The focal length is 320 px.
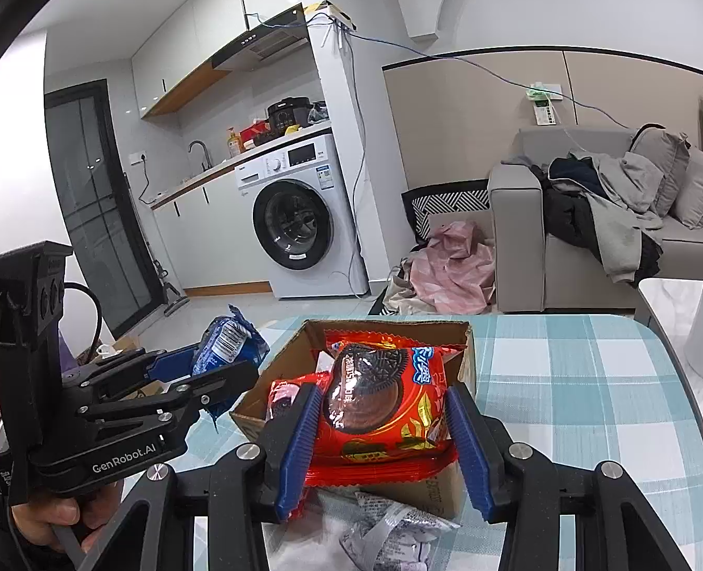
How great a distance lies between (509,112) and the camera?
1.90m

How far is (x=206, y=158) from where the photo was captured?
2.92m

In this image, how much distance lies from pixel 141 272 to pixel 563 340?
317.7 centimetres

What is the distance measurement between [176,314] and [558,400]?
9.985 ft

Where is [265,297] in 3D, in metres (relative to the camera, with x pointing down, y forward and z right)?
(0.094, 2.747, -0.757)

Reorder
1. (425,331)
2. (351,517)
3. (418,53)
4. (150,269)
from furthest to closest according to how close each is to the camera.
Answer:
(150,269) → (418,53) → (425,331) → (351,517)

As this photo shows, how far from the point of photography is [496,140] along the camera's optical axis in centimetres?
205.3

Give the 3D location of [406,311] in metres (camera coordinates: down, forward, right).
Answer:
(0.162, 1.953, 0.338)

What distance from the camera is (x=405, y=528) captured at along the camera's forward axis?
0.21 meters

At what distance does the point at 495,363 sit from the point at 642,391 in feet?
0.73

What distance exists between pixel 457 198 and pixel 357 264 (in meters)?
0.96

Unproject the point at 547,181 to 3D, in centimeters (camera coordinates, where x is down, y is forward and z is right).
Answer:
(-55.0, 132.4, 95.9)

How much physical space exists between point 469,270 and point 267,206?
1463mm

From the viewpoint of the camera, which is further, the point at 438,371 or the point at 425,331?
the point at 425,331

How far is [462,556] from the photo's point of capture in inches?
7.53

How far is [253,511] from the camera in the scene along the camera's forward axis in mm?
61

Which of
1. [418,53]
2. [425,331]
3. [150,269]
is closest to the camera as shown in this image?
[425,331]

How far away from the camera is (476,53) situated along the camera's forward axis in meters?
1.80

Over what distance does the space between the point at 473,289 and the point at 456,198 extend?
907mm

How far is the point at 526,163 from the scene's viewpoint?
1787mm

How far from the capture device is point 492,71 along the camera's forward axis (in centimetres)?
180.7

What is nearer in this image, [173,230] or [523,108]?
[523,108]

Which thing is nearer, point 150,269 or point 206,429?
point 206,429
